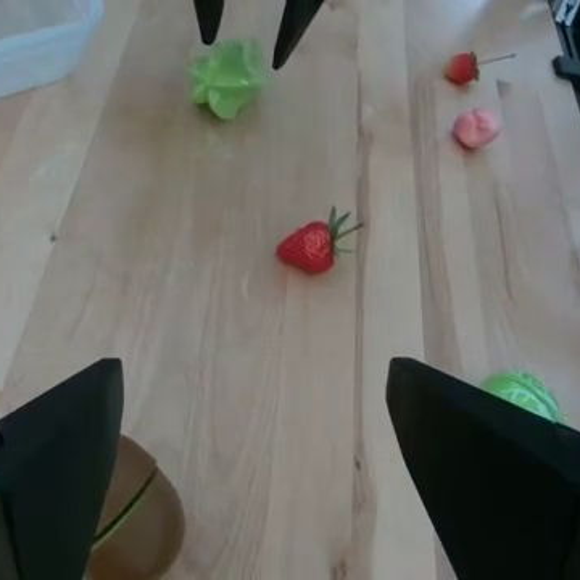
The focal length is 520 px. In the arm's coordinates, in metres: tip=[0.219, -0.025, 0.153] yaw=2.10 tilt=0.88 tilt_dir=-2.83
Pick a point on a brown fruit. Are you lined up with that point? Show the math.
Brown fruit: pixel (131, 516)
Spot straight below the gripper: (162, 483)
Error right in the picture: about -0.013 m
Error up in the picture: about -0.014 m
Picture right, in the arm's axes = (cos(yaw), sin(yaw)) = (cos(2.10), sin(2.10)) = (-0.505, 0.863)
Picture up, in the arm's axes = (-sin(yaw), cos(yaw)) = (-0.863, -0.505)
Move = error right * picture right + error up * picture up = -0.013 * (-0.505, 0.863) + (-0.014) * (-0.863, -0.505) = (0.019, -0.004) m
New position = tip + move = (0.219, -0.025) + (0.019, -0.004) = (0.238, -0.029) m
Length of the move = sqrt(0.019^2 + (-0.004)^2) = 0.019 m
Lined up (within 0.02 m)? 0.019 < 0.02, so yes
